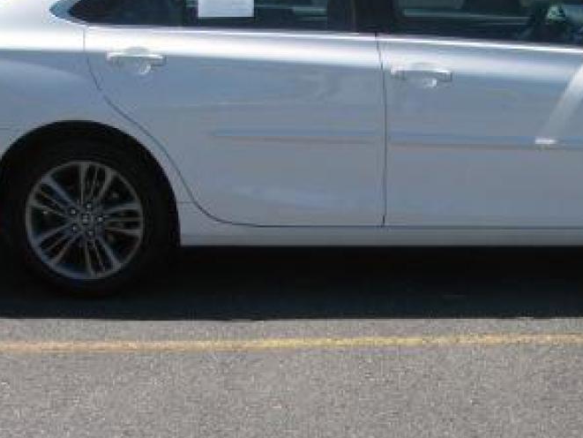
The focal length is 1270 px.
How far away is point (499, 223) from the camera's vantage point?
5541 millimetres

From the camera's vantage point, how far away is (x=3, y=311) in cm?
576

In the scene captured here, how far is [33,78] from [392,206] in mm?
1638

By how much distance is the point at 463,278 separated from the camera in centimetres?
602

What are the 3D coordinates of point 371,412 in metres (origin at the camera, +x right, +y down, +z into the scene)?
(0.28, 0.67, 4.42)

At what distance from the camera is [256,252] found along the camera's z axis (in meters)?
6.66

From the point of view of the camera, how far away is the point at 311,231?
5.65 meters

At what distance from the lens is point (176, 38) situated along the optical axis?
18.5ft

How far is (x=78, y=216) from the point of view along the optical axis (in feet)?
18.9

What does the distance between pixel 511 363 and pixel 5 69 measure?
2523mm

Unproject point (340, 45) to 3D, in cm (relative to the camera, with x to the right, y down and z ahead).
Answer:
(22, -75, 555)

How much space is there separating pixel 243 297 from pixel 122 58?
47.0 inches

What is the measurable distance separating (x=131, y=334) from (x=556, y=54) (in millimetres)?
2177

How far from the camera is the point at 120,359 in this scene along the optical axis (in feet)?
16.7

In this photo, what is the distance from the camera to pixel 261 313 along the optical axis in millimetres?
5602

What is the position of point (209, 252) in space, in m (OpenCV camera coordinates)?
(-0.42, 0.18, 6.66)

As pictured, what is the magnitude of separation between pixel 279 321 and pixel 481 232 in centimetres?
97

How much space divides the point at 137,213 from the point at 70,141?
421 millimetres
